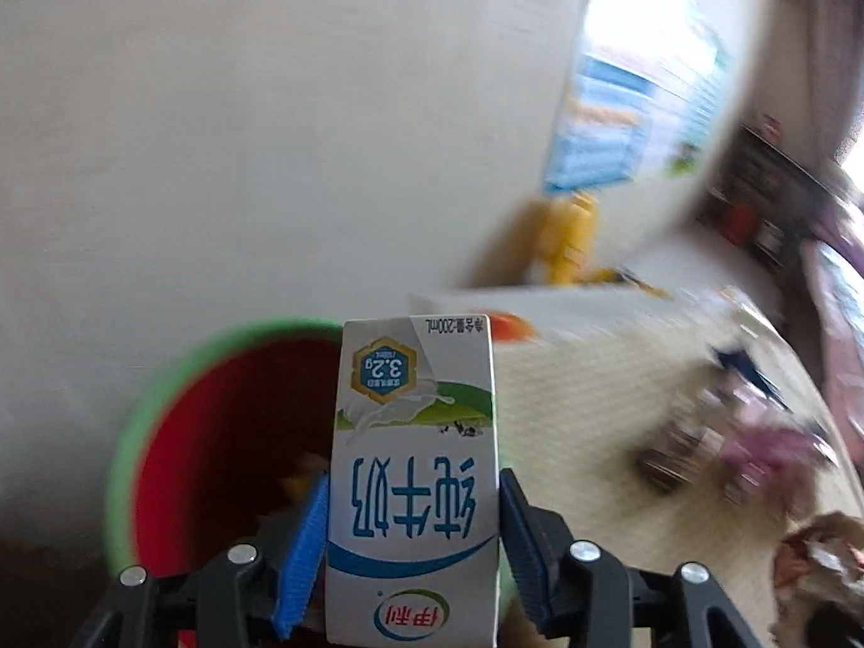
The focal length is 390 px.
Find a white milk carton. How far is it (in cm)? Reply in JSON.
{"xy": [412, 535], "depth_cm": 10.4}
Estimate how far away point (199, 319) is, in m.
0.360
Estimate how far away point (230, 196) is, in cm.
29.4
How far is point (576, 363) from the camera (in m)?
0.304
